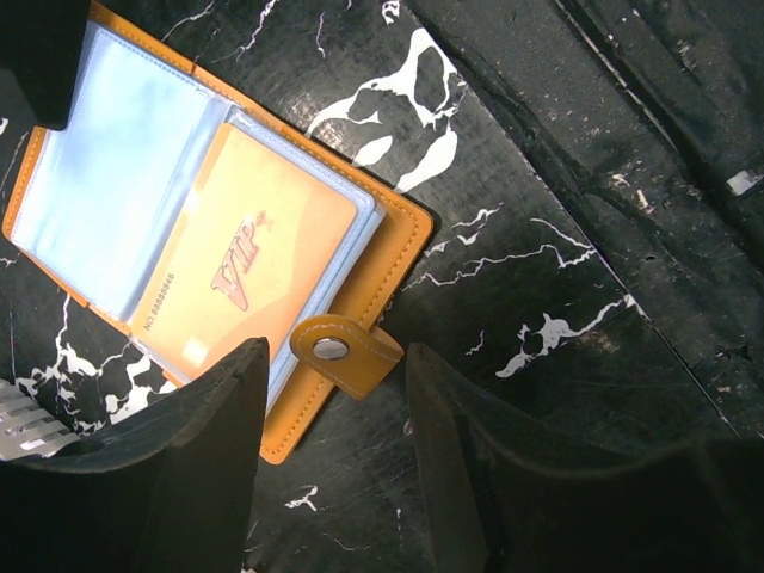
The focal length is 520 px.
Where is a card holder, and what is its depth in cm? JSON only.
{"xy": [111, 202], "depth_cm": 18.9}
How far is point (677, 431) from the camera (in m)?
0.146
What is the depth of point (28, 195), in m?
0.208
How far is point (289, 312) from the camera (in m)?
0.168
